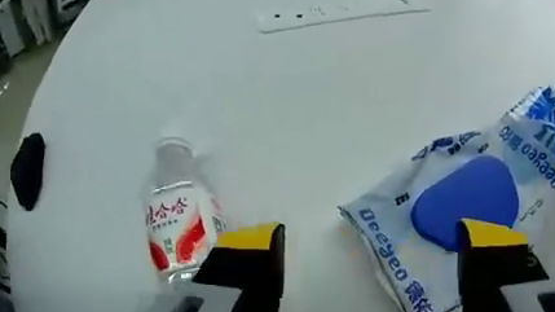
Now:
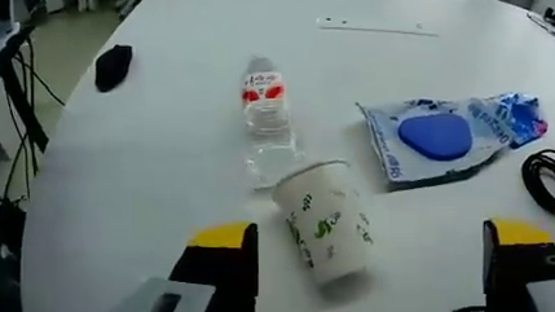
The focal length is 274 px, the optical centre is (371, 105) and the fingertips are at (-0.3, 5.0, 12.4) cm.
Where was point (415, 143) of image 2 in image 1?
[442, 235]
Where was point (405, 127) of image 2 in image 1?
[422, 209]
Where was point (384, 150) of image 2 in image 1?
[399, 280]
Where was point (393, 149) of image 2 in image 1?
[412, 264]
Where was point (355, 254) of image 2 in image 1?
out of view
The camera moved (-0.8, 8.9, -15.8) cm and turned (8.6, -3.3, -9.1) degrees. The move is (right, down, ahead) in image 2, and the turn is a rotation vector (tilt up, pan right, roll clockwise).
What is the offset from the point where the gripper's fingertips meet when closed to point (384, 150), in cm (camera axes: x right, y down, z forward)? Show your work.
Same point in image 1: (399, 280)
Lens distortion: too large to triangulate
Depth by eye ~ 28.9 cm
Right of the camera = (x - centre x) * depth / focal length = (384 - 371) * 28.9 / 274 = 1.4 cm
Down from the camera = (y - centre y) * depth / focal length = (150 - 105) * 28.9 / 274 = 4.7 cm
Offset = (right, down, depth) - fingertips = (1.4, 4.7, 28.9) - (-0.3, 5.0, 12.4) = (1.7, -0.3, 16.5) cm
Would closing now pinch that exact spot? no
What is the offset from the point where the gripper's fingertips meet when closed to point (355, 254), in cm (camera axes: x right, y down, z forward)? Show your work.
Same point in image 1: out of view, so can't triangulate
Depth by eye ~ 16.4 cm
Right of the camera ~ -1.1 cm
Down from the camera ~ 10.0 cm
Offset = (right, down, depth) - fingertips = (-1.1, 10.0, 16.4) - (-0.3, 5.0, 12.4) = (-0.8, 5.0, 4.0) cm
Would closing now pinch that exact spot? no
